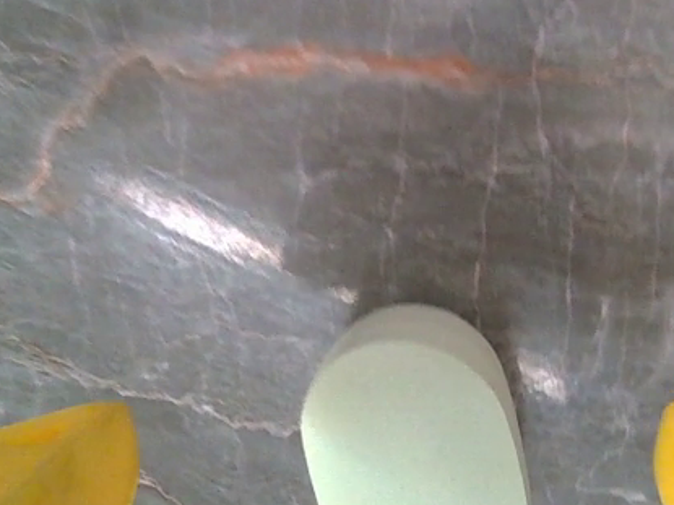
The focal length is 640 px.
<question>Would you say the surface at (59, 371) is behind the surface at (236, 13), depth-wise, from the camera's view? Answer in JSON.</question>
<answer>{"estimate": true}</answer>
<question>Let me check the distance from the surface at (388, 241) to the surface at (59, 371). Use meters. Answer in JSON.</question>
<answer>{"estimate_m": 0.09}</answer>
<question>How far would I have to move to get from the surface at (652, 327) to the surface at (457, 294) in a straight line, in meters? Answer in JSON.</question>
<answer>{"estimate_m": 0.04}</answer>
